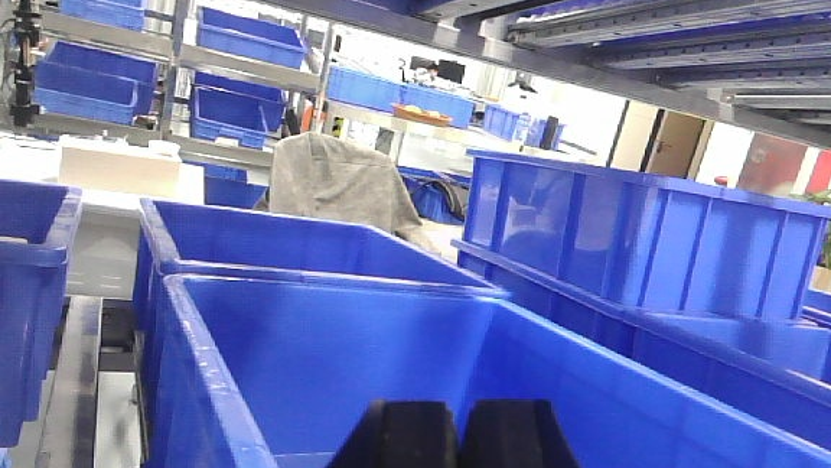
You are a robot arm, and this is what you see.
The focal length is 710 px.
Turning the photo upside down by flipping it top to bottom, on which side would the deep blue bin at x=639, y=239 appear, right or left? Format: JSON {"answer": "right"}
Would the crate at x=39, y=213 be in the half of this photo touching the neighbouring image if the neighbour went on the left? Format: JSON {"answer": "yes"}
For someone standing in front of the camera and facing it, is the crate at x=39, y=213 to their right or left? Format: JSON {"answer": "right"}
